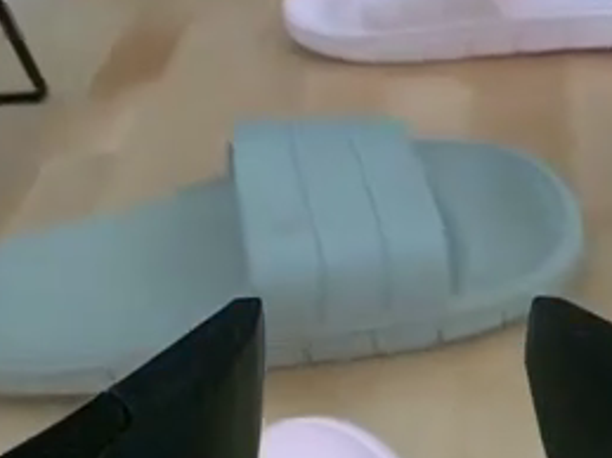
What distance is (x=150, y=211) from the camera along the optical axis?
35.1cm

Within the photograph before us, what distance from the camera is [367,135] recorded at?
31.4cm

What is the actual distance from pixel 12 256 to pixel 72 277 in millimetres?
33

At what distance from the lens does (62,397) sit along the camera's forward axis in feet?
1.041

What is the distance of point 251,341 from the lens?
0.094 meters

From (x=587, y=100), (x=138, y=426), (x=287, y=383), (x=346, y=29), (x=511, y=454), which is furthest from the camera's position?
(x=346, y=29)

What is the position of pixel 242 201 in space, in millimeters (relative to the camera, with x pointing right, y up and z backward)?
(-24, 10, -285)

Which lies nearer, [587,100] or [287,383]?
[287,383]

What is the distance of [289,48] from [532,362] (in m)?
0.411

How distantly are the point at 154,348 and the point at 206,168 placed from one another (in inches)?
5.43

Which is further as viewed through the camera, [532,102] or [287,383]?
[532,102]

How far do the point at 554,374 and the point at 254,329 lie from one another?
0.037 meters

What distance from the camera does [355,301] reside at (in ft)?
0.910

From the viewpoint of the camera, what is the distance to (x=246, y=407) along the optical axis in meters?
0.092

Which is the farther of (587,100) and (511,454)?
(587,100)

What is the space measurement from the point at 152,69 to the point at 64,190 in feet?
0.380

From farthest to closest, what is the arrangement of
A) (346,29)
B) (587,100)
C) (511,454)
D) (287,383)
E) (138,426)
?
(346,29) > (587,100) > (287,383) > (511,454) > (138,426)

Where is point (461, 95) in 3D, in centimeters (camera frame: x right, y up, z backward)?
(8.4, 7.3, -41.4)

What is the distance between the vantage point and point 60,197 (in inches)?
16.38

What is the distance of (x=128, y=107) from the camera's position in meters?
0.468

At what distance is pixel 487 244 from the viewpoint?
302 millimetres

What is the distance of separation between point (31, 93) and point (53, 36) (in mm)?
76

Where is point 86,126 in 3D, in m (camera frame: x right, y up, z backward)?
(-0.133, 0.062, -0.462)
